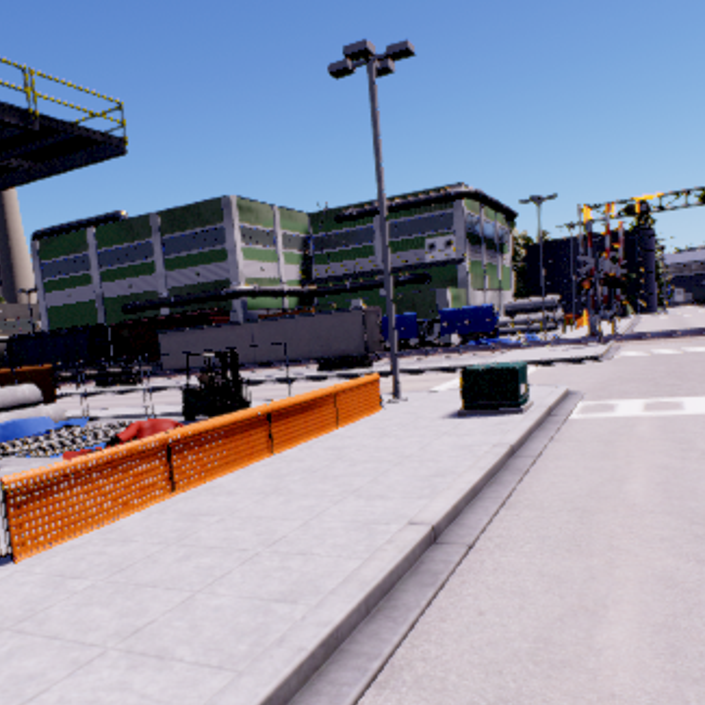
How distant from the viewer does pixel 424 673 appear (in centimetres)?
512

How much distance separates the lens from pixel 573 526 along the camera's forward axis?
862cm

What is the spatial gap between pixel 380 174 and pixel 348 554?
15.8m

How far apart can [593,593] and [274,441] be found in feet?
27.1

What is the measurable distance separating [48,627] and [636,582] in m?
5.41

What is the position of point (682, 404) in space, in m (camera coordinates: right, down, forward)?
(7.66, 1.35, 17.84)

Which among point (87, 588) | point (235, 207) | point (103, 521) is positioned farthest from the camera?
point (235, 207)

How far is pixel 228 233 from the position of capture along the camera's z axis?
61.5 metres

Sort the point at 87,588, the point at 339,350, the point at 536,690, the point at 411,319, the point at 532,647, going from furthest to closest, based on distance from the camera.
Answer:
1. the point at 411,319
2. the point at 339,350
3. the point at 87,588
4. the point at 532,647
5. the point at 536,690

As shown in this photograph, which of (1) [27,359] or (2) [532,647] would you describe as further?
(1) [27,359]

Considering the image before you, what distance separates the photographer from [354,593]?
604 cm

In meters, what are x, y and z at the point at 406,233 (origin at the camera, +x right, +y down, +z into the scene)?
(4.79, -11.61, 72.70)

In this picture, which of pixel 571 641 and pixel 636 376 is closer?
pixel 571 641

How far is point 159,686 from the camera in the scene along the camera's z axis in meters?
4.52

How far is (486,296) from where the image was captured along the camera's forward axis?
257ft

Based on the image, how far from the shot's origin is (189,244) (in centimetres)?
6347

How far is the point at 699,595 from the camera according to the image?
6.38 meters

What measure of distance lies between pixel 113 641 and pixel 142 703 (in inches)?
45.3

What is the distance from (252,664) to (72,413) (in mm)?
26057

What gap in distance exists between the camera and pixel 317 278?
239 ft

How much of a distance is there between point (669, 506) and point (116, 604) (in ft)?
22.5

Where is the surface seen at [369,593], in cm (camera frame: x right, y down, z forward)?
(13, 217, 614)
